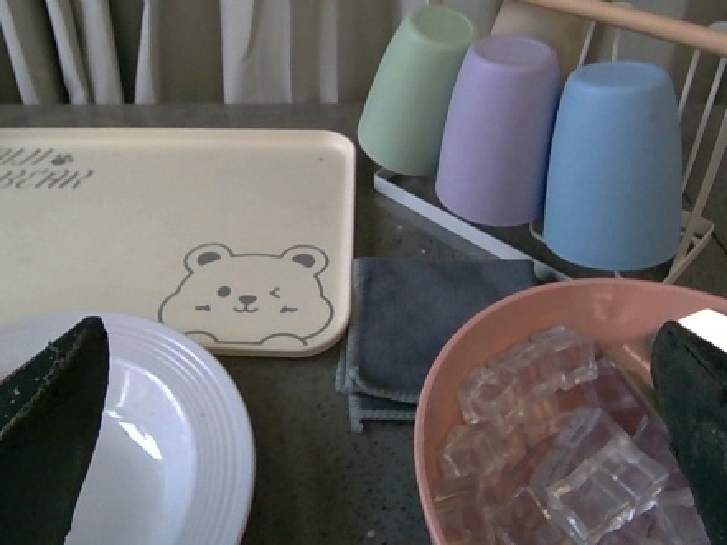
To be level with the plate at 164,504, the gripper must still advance 11.9 cm.
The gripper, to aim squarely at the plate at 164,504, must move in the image down.
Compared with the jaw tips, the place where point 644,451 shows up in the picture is lower.
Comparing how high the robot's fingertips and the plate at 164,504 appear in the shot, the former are higher.
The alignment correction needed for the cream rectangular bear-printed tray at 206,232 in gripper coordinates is 10.1 cm to the left and 21.0 cm down.
